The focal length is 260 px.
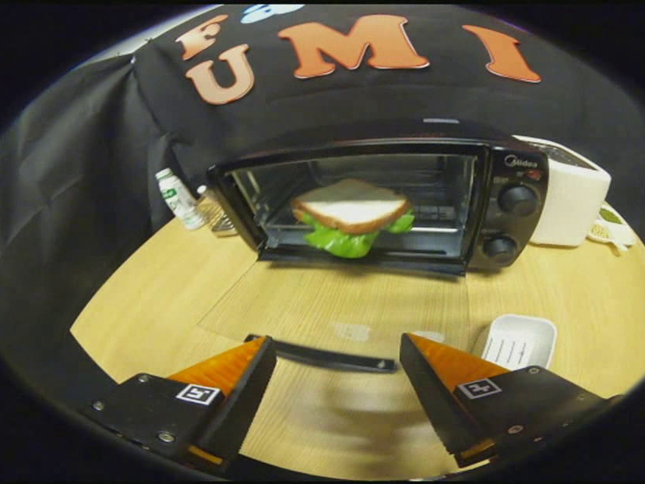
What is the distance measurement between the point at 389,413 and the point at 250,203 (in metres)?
0.326

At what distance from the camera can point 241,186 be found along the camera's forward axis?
307 mm

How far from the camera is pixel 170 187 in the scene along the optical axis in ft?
1.612

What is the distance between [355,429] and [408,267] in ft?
0.712

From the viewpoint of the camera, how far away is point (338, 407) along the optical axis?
0.642 ft

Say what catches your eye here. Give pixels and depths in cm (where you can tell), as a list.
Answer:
- little white bottle (177,198): 51.7 cm
- toaster oven (375,200)
- small white tray (519,341): 18.4 cm
- wooden worktop (569,305)
- white appliance (569,200)

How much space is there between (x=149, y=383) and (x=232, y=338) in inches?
9.89

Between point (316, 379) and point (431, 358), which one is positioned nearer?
point (431, 358)

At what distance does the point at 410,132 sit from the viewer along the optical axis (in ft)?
0.709

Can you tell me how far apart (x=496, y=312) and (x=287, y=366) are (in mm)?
251

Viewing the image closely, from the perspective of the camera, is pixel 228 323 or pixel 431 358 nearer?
pixel 431 358

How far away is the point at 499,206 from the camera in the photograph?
7.66 inches

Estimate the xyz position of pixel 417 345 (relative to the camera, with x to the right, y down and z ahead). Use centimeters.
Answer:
(5.0, 6.3, 11.9)

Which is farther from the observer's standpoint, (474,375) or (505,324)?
(505,324)

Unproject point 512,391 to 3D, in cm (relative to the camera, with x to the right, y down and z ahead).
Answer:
(6.8, 6.1, 5.6)

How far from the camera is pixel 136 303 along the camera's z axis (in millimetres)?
420

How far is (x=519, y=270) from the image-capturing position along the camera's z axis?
0.888 feet

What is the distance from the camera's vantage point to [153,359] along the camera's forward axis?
11.25 inches
